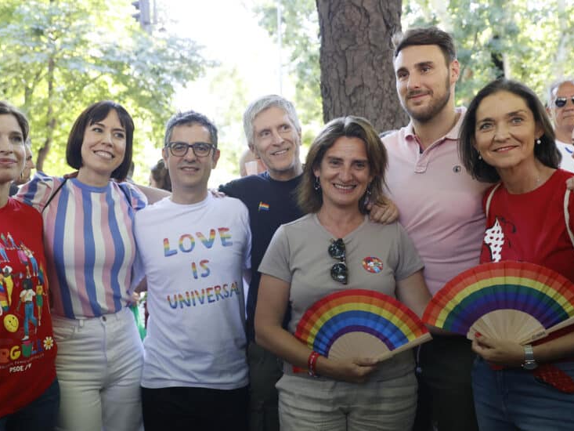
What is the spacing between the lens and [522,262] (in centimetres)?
252

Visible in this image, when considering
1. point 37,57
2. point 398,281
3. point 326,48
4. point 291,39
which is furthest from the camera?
point 291,39

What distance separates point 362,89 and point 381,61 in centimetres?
28

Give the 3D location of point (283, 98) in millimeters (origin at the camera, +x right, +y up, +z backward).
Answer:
(-19, 711, -3797)

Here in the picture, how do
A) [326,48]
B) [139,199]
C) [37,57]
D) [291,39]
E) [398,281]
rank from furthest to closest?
[291,39] → [37,57] → [326,48] → [139,199] → [398,281]

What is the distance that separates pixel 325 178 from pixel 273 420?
4.59 ft

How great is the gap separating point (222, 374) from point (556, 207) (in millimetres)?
1840

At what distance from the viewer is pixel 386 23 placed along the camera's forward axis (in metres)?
5.25

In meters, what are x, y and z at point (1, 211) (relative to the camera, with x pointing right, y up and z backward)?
(-1.37, 0.02, -2.97)

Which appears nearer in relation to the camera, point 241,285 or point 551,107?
point 241,285

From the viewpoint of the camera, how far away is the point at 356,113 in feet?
17.0

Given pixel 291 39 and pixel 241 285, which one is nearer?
pixel 241 285

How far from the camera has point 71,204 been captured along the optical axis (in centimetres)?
332

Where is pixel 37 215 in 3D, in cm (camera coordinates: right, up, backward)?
(-128, 0, -318)

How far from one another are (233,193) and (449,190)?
4.11ft

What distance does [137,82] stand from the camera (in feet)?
49.8

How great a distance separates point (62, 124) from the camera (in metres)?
15.9

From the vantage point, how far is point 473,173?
121 inches

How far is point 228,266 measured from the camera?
337cm

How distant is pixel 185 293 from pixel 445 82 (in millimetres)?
1829

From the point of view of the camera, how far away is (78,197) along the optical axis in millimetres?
3357

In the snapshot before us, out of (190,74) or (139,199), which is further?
(190,74)

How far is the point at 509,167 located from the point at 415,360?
3.63 ft
